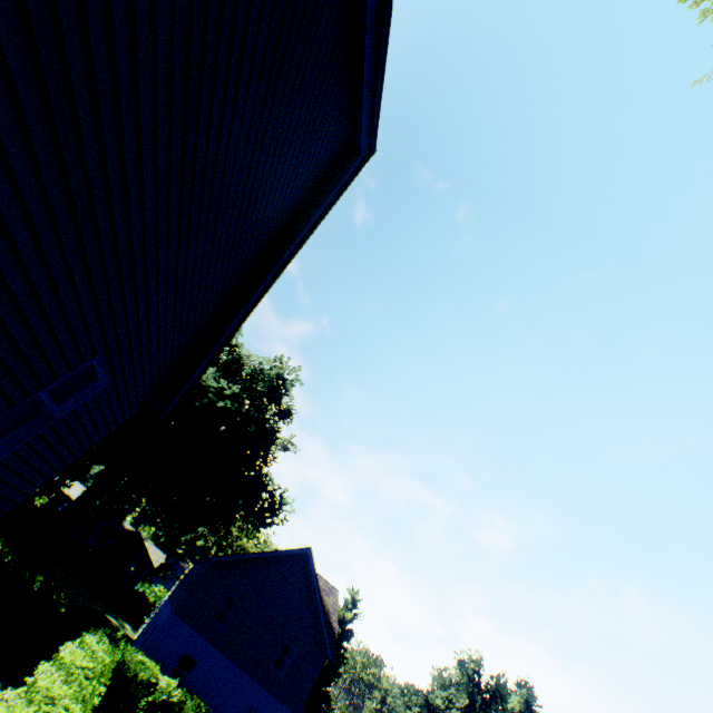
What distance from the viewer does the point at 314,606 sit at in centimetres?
2531

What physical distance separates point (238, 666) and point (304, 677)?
4.40 metres

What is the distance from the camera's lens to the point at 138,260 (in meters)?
4.16

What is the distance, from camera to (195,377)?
767 cm

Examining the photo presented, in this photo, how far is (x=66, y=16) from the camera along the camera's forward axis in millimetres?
2102

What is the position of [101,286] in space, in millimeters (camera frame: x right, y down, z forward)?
(-2837, -776, 3973)

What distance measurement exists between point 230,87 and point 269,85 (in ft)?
1.97

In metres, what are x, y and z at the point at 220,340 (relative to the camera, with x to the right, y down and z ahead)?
(-2.78, -0.33, 7.27)

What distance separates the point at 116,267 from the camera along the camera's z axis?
13.0 ft

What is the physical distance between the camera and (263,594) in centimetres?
2436

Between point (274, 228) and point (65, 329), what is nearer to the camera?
point (65, 329)

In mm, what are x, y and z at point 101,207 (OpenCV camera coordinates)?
(-2315, -1353, 3242)

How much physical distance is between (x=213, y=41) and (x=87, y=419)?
5751 millimetres

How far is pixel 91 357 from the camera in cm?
477

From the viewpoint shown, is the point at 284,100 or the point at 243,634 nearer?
the point at 284,100

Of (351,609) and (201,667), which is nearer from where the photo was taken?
(201,667)

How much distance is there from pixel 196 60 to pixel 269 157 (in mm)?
1889

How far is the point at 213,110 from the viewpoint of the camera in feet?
11.5

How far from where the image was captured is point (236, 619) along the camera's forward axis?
2309 centimetres

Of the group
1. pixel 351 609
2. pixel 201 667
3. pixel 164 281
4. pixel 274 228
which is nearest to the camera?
pixel 164 281

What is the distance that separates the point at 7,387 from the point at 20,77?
3203 millimetres

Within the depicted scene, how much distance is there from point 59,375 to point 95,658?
36.4ft

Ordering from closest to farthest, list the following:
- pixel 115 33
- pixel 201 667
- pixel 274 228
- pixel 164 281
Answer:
pixel 115 33
pixel 164 281
pixel 274 228
pixel 201 667
